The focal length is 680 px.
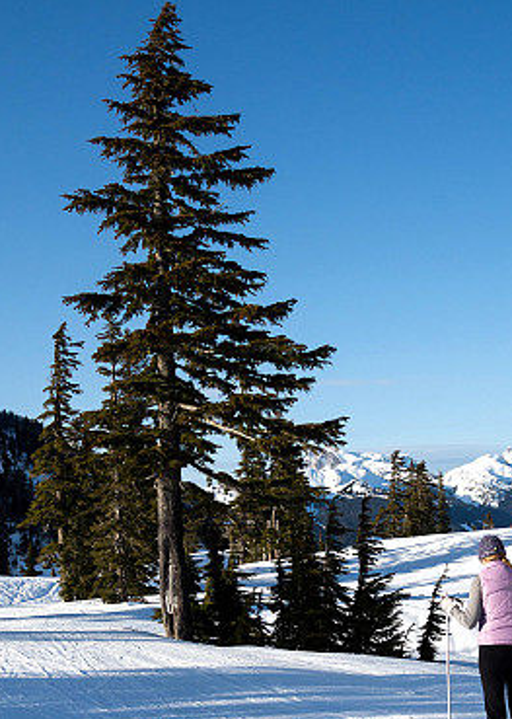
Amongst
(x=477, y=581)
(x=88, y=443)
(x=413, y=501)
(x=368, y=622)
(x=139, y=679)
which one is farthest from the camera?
(x=413, y=501)

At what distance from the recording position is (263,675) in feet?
34.9

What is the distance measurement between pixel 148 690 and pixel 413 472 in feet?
206

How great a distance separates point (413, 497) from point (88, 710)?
63.2 meters

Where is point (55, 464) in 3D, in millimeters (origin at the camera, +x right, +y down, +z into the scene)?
(-11234, 6074, 38784)

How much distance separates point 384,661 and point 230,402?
22.5 feet

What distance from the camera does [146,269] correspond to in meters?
17.4

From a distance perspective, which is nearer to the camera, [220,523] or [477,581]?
[477,581]

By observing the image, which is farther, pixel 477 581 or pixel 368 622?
pixel 368 622

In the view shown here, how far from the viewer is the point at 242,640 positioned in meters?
21.0

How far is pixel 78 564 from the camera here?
37.6 m

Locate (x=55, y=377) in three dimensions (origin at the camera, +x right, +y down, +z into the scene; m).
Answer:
(-11.37, 1.25, 40.25)

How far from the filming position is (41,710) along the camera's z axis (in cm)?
806

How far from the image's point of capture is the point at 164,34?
19.1 meters

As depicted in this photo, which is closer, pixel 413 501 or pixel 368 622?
pixel 368 622

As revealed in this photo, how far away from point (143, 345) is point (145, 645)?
6.84 metres

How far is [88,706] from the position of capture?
8.25 metres

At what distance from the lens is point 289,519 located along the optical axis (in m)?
16.9

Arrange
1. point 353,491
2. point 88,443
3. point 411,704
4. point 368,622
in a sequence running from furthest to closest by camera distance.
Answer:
point 353,491 → point 368,622 → point 88,443 → point 411,704

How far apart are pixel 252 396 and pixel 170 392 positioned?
1926 millimetres

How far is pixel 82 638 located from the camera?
15.5m

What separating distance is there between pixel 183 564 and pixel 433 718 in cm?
1064

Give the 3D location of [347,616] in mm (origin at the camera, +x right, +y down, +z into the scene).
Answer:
(3077, 8697, 21887)
